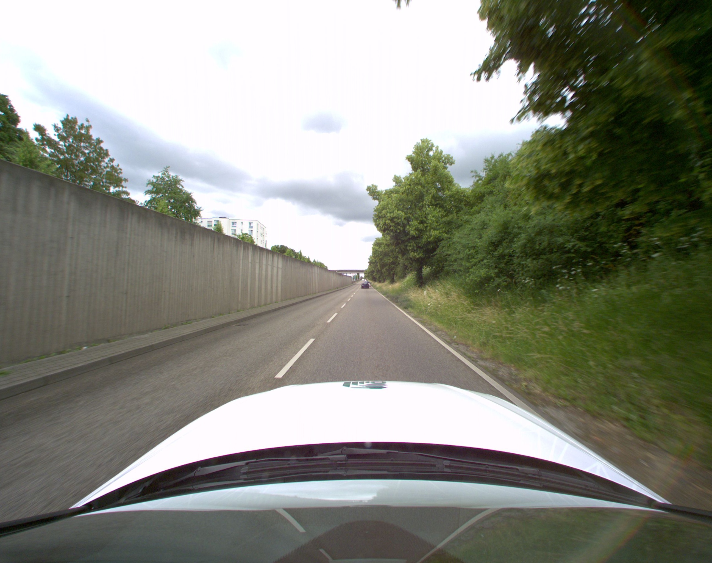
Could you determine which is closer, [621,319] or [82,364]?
[621,319]

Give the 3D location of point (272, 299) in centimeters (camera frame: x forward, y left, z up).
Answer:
(1693, 563, -123)

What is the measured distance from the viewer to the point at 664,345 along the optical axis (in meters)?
3.19

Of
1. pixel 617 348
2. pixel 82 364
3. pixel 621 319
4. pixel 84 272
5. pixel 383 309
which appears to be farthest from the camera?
pixel 383 309

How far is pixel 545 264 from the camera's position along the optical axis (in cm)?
762

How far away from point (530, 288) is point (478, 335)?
246 centimetres

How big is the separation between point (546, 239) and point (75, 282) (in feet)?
36.3

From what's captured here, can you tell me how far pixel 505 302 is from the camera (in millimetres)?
8567

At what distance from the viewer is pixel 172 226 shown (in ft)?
26.6

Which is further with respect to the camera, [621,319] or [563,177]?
[621,319]

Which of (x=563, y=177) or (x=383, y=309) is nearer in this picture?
(x=563, y=177)

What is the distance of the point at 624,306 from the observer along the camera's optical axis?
471 cm

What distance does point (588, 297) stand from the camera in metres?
5.31

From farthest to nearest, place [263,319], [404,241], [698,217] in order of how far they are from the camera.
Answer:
[404,241] → [263,319] → [698,217]

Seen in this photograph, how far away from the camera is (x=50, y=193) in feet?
16.3

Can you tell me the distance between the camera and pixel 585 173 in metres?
3.03

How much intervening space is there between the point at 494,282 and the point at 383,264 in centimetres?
3201

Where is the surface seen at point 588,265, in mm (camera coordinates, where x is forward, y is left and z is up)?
(6347, -5424, 331)

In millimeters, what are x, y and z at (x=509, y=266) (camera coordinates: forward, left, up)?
(9209, -5137, 462)

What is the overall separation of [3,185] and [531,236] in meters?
11.3

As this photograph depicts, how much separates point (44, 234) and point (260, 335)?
4.75 m

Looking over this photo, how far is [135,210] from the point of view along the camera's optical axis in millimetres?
6745

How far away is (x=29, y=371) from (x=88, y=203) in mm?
3373
